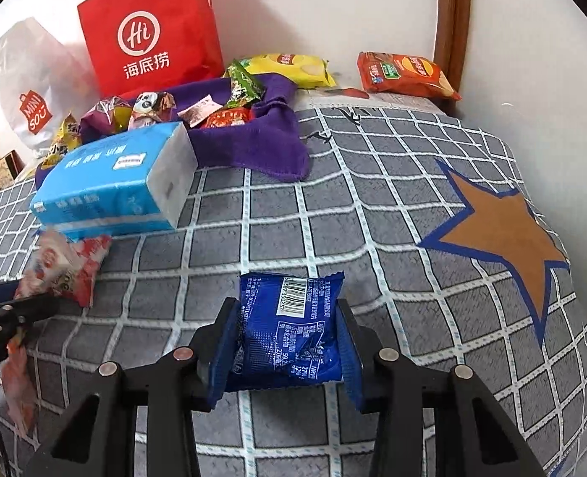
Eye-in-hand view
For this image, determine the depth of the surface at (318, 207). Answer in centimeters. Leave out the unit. 19.3
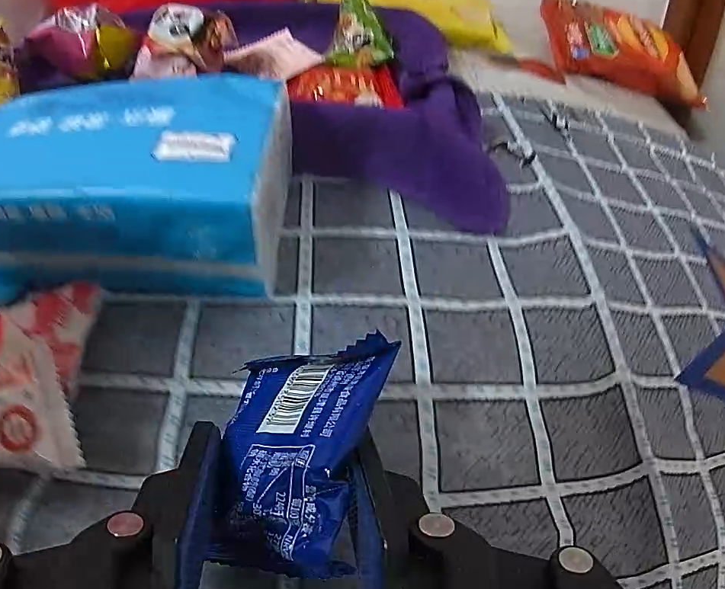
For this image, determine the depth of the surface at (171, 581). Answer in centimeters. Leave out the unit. 5.9
